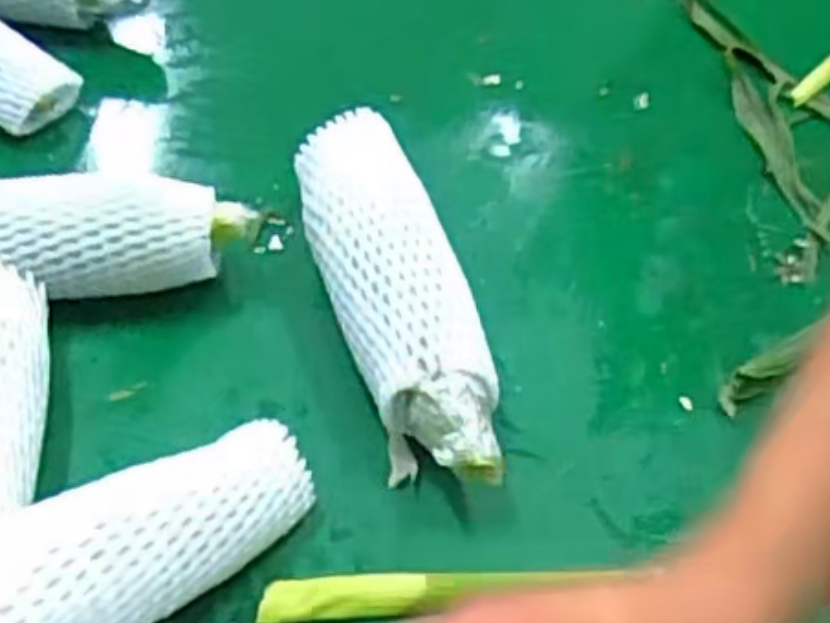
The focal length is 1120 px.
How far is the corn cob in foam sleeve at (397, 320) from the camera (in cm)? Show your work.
Edges: (341, 113), (464, 478)
Physical size ≈ 21.4 cm
Size in the image = √((464 − 341)² + (478 − 113)²) = 385 px
Distance = focal length × physical size / size in the image = 1120 × 21.4 / 385 = 62.3 cm
